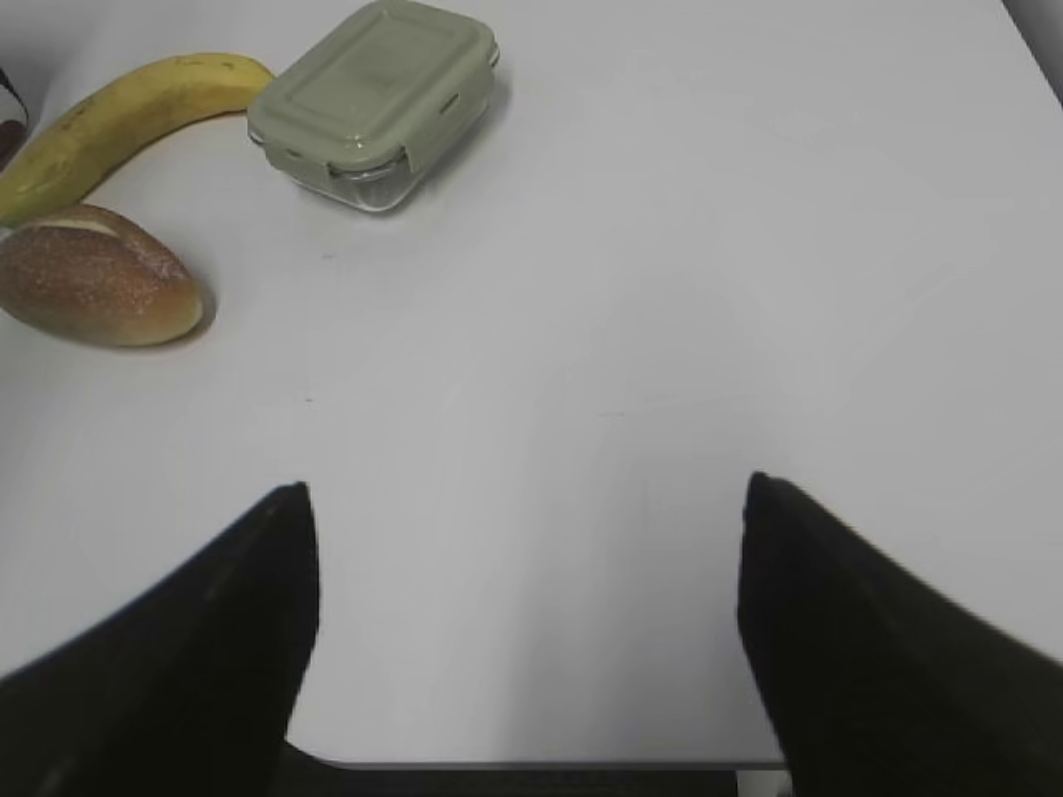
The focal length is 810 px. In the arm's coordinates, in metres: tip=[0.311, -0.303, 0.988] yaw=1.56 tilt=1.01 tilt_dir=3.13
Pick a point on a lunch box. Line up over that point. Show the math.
Lunch box: at (376, 100)
Going straight down, the gripper lands at: (513, 762)
Offset right in the image ≈ -0.076 m
Offset up in the image ≈ 0.327 m
Image right, in the arm's axes = (cos(yaw), sin(yaw)) = (cos(1.56), sin(1.56)) = (0.011, 1.000)
Image up, in the arm's axes = (-sin(yaw), cos(yaw)) = (-1.000, 0.011)
Move = offset right × image right + offset up × image up = -0.076 × (0.011, 1.000) + 0.327 × (-1.000, 0.011) = (-0.328, -0.072) m
Target = tip + move = (0.311, -0.303) + (-0.328, -0.072) = (-0.017, -0.375) m
Length of the move = √((-0.328)² + (-0.072)²) = 0.336 m
Already lined up (within 0.02 m)? 0.336 ≥ 0.02, so no
